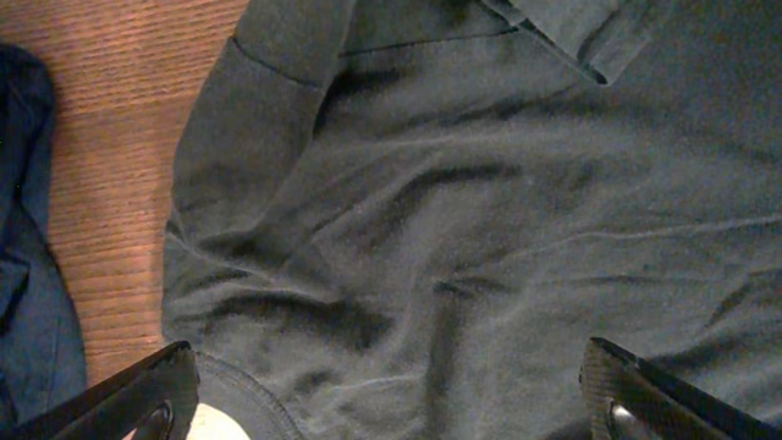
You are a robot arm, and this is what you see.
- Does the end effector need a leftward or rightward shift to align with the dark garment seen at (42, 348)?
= left
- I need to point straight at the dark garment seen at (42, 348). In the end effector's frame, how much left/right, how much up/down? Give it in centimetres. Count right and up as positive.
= -15.0, -5.2
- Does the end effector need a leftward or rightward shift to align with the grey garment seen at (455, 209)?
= right
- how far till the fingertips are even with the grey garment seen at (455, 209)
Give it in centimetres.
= 7.8
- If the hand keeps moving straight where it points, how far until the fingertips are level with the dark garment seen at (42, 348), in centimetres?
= 5.6
